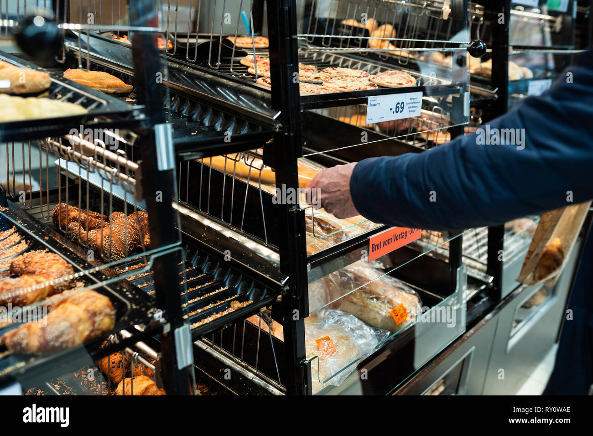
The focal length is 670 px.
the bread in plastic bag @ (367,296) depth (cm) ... 177
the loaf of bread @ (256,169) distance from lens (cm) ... 153
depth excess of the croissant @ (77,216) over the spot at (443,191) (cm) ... 28
